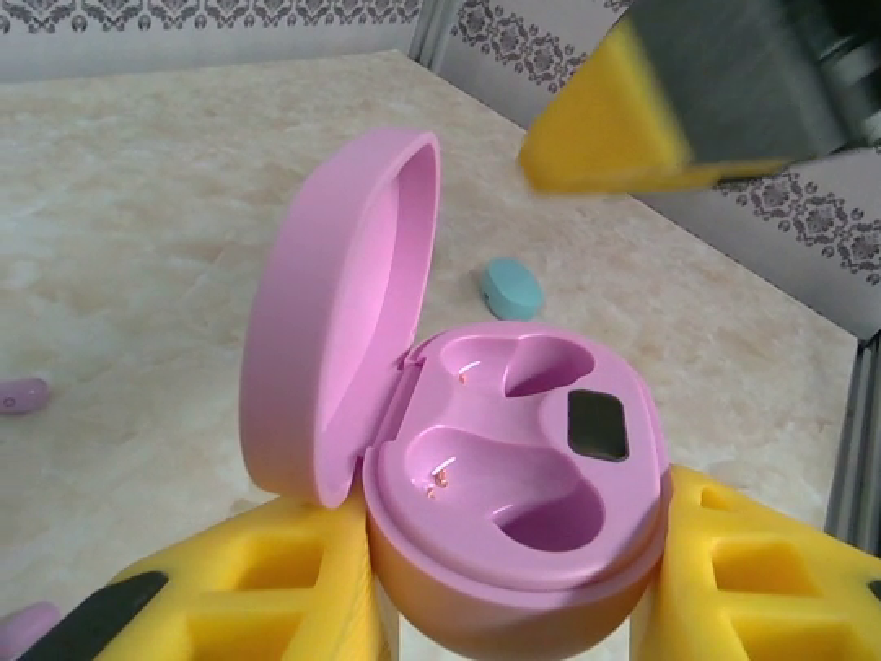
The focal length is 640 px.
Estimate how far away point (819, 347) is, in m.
0.668
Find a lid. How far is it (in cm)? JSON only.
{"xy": [331, 331], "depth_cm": 6.4}
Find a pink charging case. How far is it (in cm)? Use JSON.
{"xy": [505, 442], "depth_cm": 8.4}
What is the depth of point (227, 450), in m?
0.335
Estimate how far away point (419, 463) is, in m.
0.080
